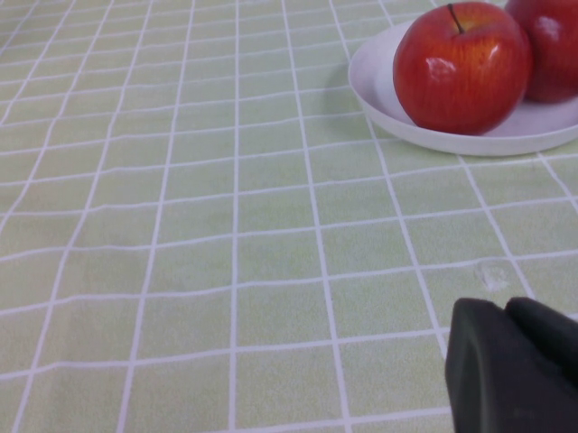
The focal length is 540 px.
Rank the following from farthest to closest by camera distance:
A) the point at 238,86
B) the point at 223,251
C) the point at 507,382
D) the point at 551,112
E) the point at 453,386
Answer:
the point at 238,86
the point at 551,112
the point at 223,251
the point at 453,386
the point at 507,382

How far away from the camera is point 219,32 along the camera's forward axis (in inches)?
21.07

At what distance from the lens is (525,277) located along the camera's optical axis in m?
0.27

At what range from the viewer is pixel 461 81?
1.022 ft

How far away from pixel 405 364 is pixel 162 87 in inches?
12.80

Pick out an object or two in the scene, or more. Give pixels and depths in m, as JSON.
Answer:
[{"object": "apple", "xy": [461, 67], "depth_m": 0.309}, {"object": "white plate", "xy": [470, 141], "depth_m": 0.331}]

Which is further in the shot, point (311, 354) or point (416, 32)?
point (416, 32)

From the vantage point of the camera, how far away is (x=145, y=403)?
248 millimetres

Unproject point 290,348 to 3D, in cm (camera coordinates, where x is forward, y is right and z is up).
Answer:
(25.9, 0.2, -6.0)

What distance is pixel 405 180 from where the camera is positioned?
33.8 cm

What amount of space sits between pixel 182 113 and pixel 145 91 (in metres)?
0.06

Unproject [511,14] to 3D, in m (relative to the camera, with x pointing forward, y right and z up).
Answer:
(0.351, 0.144, 0.134)

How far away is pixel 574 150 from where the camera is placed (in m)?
0.34

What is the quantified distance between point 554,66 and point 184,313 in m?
0.27

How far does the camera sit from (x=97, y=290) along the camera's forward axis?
0.30 metres

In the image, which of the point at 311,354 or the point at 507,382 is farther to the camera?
the point at 311,354

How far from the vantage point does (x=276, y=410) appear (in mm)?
237

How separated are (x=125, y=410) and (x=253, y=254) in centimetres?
10.5
